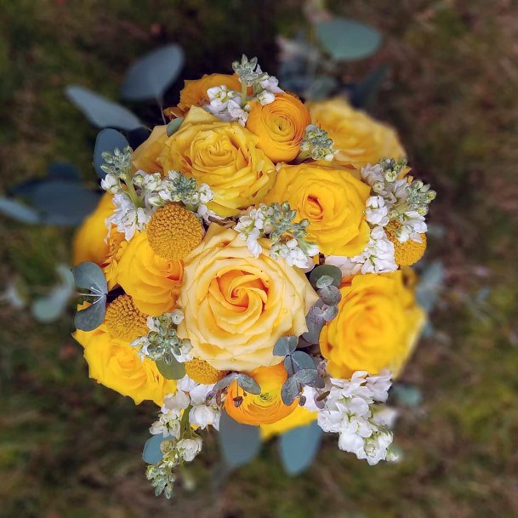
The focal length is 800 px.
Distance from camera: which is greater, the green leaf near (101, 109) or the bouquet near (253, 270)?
green leaf
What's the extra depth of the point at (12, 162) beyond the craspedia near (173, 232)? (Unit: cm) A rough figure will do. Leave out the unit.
37
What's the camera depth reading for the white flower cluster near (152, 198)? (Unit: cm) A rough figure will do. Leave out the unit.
44
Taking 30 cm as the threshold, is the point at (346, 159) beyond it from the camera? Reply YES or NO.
YES.
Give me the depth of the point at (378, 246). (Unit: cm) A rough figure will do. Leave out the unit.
46
